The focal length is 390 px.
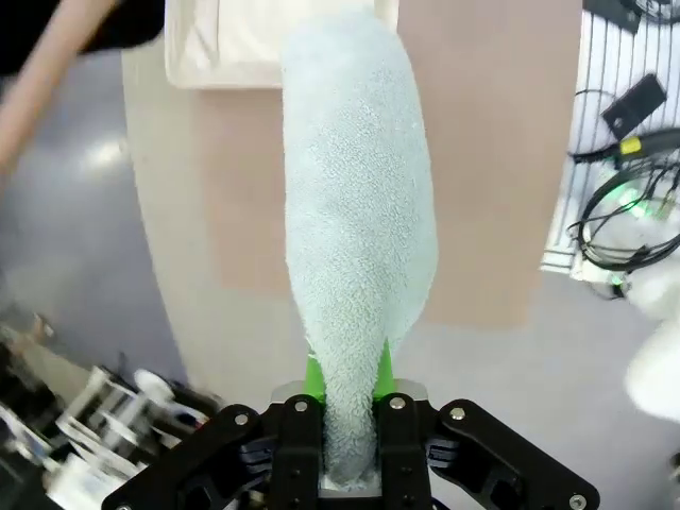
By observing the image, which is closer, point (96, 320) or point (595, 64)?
point (595, 64)

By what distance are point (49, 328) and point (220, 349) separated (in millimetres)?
2148

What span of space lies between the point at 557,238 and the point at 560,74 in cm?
34.8

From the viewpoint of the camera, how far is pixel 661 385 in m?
0.37

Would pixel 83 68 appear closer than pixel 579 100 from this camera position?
No

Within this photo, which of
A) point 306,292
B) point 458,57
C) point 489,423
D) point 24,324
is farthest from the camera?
point 24,324

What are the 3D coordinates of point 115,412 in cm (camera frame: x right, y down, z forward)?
(-178.6, 122.4, 253.9)

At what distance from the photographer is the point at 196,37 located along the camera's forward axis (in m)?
0.47

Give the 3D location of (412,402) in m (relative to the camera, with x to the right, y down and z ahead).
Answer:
(0.024, 0.047, 0.120)

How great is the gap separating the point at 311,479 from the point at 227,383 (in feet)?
8.32

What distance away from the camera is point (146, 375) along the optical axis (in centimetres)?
260.2

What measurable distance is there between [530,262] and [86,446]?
2.84m

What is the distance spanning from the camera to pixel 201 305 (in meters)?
2.08

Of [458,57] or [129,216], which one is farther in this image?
[129,216]

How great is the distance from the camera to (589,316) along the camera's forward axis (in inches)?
58.75

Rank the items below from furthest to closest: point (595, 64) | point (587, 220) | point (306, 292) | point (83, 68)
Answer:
1. point (83, 68)
2. point (587, 220)
3. point (595, 64)
4. point (306, 292)

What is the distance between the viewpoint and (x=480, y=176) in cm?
52.9

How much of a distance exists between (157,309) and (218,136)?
1.95 m

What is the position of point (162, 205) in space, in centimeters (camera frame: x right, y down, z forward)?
(-90.0, -27.3, 180.4)

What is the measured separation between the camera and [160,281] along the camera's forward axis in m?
2.08

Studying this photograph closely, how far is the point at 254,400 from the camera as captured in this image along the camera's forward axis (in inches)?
95.10

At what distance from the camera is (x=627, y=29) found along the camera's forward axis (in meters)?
0.44

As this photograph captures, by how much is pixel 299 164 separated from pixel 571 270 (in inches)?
28.80
